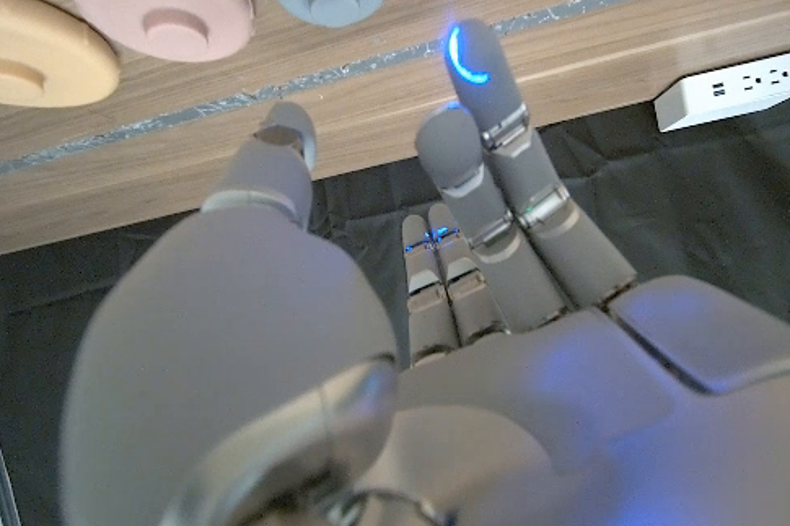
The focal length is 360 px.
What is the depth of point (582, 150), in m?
0.516
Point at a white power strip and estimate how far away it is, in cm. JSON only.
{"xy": [743, 88], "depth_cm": 42.9}
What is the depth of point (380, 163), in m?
0.541
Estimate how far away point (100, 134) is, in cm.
30.4
